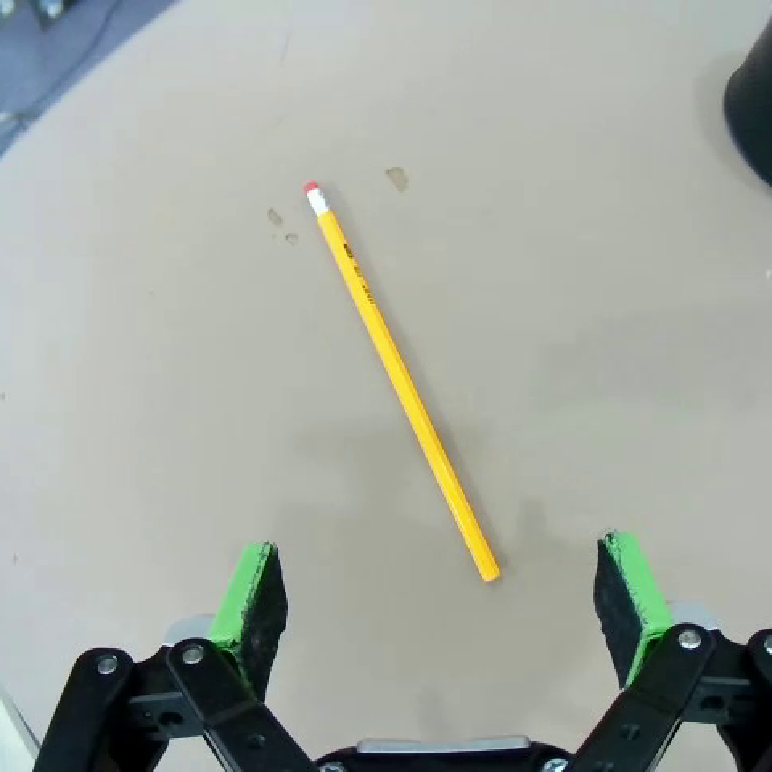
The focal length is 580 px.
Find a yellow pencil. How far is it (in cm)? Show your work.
Location: (399, 377)
Edges: (309, 182), (493, 579)
Apparent size = sqrt((493 - 309)^2 + (579 - 182)^2) = 438 px
True size: about 18.9 cm
Depth = focal length * true size / apparent size = 580 * 18.9 / 438 = 25.0 cm
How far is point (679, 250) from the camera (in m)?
0.229
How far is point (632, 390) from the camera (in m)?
0.230
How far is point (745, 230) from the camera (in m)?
0.225
